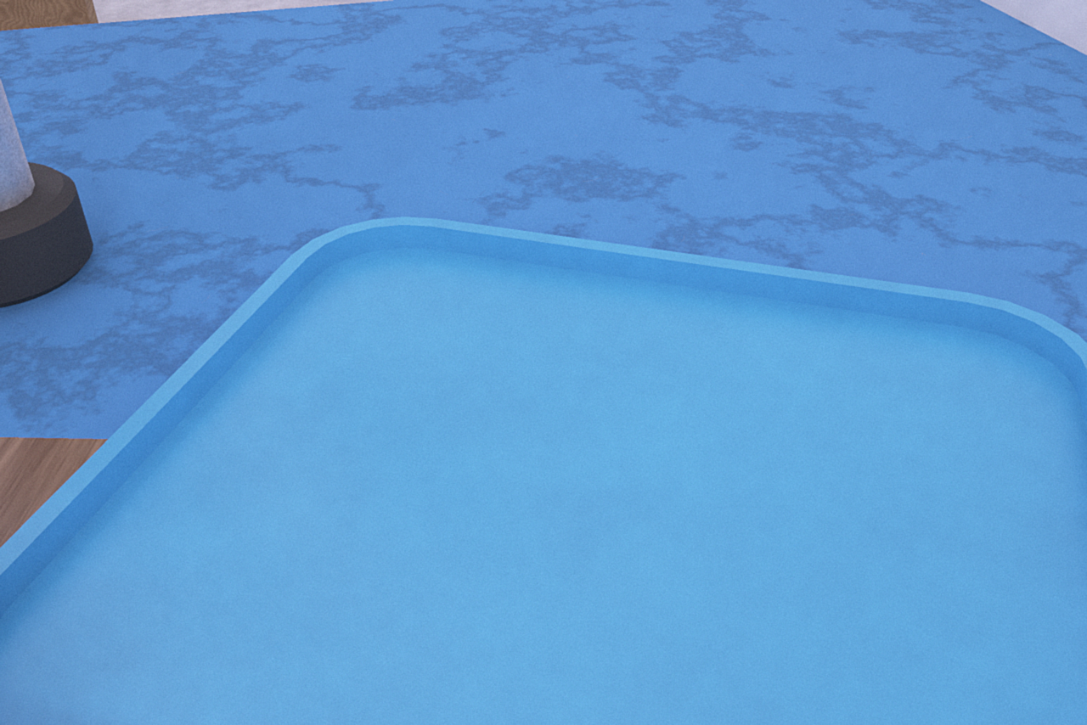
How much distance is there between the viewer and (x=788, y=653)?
27.1cm

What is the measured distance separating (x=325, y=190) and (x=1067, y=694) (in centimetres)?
37.7

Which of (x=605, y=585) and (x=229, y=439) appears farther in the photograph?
(x=229, y=439)

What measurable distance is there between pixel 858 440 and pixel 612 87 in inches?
13.04

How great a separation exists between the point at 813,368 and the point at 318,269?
20.3 centimetres

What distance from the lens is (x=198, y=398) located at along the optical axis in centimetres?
36.0

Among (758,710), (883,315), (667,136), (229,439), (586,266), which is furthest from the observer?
(667,136)

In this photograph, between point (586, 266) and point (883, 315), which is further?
point (586, 266)

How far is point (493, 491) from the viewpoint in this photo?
1.058 feet

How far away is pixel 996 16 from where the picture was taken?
708mm

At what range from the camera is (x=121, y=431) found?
33.1cm

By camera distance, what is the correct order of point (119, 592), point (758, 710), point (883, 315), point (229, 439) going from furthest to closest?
1. point (883, 315)
2. point (229, 439)
3. point (119, 592)
4. point (758, 710)

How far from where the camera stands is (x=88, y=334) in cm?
40.2

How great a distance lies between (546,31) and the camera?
2.263ft

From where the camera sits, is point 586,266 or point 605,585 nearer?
point 605,585

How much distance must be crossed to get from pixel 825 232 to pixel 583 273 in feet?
0.384

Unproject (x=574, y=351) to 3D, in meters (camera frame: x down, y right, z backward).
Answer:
(-0.004, 0.012, -0.384)

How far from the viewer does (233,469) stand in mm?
332

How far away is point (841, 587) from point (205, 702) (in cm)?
17.3

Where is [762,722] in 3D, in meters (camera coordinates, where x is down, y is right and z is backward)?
(0.089, 0.054, -0.254)

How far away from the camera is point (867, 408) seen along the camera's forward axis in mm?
355

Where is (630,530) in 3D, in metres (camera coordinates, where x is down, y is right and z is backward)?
(0.050, 0.026, -0.308)

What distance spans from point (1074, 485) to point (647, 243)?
0.201 m
